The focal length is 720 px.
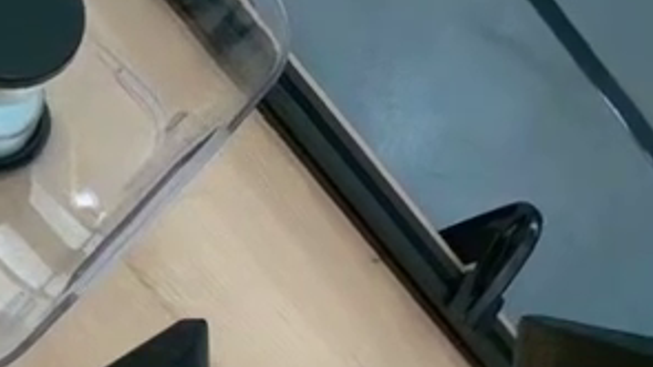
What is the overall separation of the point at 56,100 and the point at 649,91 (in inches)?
71.18

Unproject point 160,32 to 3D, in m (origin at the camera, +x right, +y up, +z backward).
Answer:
(-0.079, 0.072, -0.345)

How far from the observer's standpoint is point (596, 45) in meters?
1.81

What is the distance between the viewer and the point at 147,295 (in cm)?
30.8

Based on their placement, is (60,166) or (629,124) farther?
(629,124)

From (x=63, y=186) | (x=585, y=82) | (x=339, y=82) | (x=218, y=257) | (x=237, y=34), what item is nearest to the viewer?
(x=63, y=186)

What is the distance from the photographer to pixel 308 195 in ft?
1.17

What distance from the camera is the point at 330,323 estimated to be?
0.34 metres

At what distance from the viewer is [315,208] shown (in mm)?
356

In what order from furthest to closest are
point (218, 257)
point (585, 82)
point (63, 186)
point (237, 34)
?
point (585, 82), point (237, 34), point (218, 257), point (63, 186)

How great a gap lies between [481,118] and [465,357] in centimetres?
126.0

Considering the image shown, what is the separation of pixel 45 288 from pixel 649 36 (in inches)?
75.63

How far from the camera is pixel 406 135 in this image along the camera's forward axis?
4.852ft

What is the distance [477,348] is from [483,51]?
4.439 feet

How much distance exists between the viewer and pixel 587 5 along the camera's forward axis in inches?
72.09

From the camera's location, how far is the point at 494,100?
1.61m

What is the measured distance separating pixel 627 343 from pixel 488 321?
277 mm

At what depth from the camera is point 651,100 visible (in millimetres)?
1845

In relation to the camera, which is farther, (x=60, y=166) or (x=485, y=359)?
(x=485, y=359)

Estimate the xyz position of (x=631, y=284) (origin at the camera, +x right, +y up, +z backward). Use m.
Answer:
(0.696, -0.231, -1.648)

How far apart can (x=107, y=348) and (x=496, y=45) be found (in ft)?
4.89

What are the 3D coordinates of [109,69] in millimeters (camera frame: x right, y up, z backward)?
(-99, 51, -328)
